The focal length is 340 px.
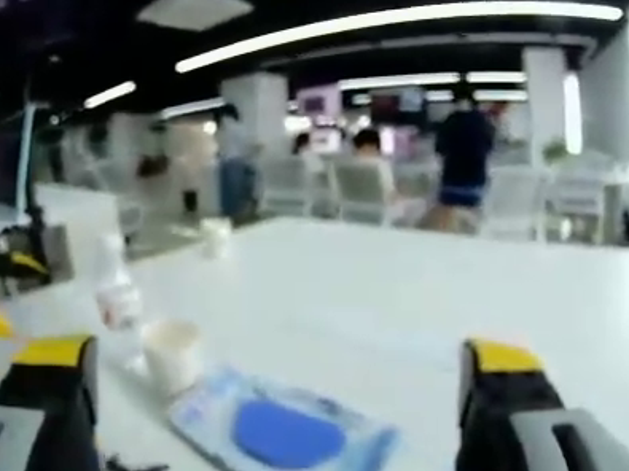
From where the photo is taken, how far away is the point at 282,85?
567.9cm

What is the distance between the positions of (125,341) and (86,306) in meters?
0.16

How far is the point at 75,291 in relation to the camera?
0.55m

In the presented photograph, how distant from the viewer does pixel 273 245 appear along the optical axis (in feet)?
2.93

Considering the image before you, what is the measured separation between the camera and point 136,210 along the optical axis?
2362 mm

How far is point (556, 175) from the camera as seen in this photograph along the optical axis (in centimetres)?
240.1

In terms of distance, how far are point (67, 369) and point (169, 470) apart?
0.801ft

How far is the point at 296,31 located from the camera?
3763 millimetres

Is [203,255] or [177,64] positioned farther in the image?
[177,64]

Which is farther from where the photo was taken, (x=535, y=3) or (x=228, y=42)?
(x=228, y=42)

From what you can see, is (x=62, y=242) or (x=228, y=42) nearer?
(x=62, y=242)

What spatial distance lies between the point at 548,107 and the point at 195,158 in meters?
5.66

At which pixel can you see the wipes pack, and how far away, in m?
[281,435], 0.276 m

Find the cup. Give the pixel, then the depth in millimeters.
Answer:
(171, 355), 295 millimeters

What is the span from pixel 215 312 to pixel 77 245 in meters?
1.69

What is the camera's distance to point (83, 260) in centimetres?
171.8

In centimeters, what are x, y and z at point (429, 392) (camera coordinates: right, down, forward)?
(13.4, 18.1, 34.4)

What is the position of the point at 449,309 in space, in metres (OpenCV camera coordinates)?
(0.227, 0.127, 0.526)

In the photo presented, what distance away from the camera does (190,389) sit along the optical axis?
317 mm
